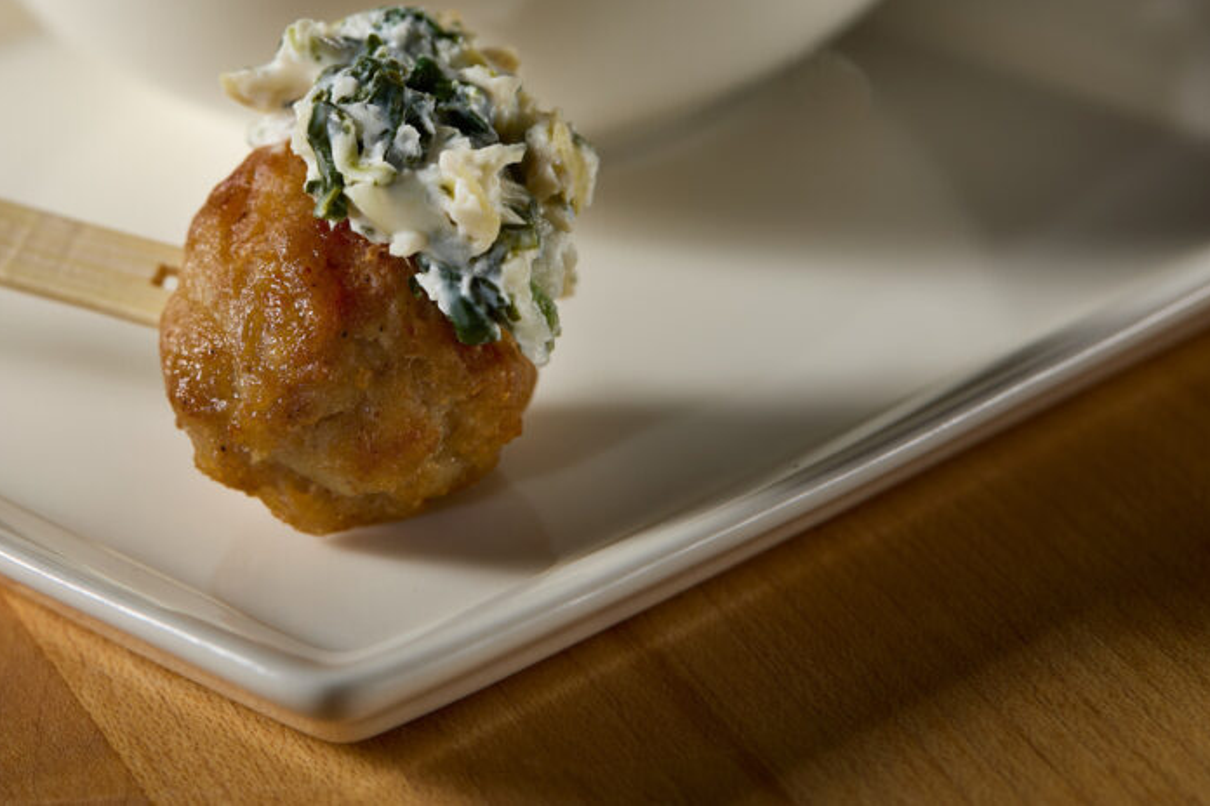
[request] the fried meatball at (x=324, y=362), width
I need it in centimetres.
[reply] 3.1 cm
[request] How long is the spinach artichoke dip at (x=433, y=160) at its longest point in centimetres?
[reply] 3.2 cm
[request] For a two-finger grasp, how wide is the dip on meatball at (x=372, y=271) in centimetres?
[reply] 3.1 cm
